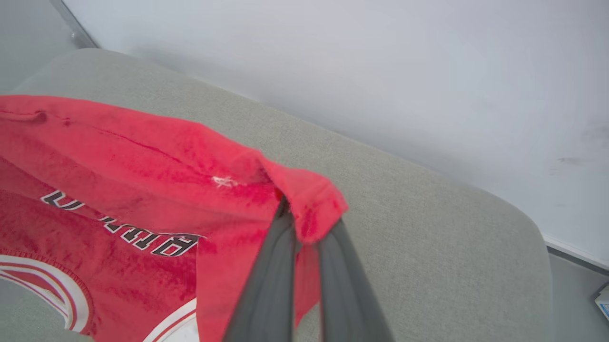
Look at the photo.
1. Which sits in front relative to the camera, the surface at 151,76 or the surface at 390,23?
the surface at 390,23
2. The surface at 401,213 vs the surface at 107,309: is the first one nearer the camera? (Y/N)
N
3. Identify the one closer to the camera: the surface at 126,33 or the surface at 529,235.
the surface at 529,235
4. In three-dimensional space, how far apart are the surface at 151,76 and the surface at 529,235? Measure in millimeters.
843 mm
